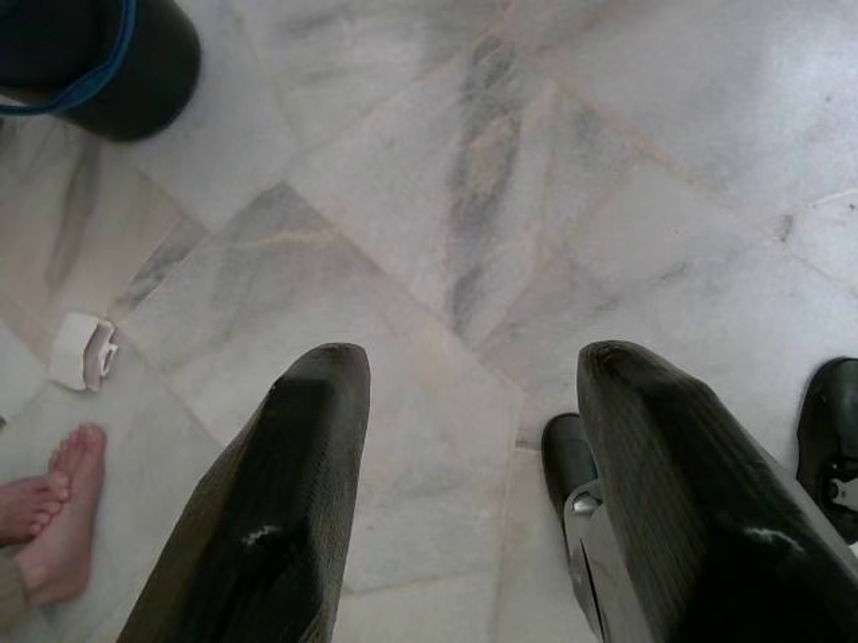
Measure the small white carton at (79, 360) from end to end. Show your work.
Physical span ≈ 11.5 cm
Opposite edges: (69, 389), (95, 316)
Apparent span = √((95 − 69)² + (389 − 316)²) = 77 px
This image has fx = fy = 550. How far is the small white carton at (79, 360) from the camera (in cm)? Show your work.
Distance = focal length × physical span ÷ apparent span = 550 × 11.5 ÷ 77 = 82.1 cm
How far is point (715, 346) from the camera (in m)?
0.618
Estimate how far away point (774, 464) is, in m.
0.063
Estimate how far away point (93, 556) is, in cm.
78.8
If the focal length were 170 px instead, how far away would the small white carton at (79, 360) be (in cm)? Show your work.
Distance = focal length × physical span ÷ apparent span = 170 × 11.5 ÷ 77 = 25.4 cm
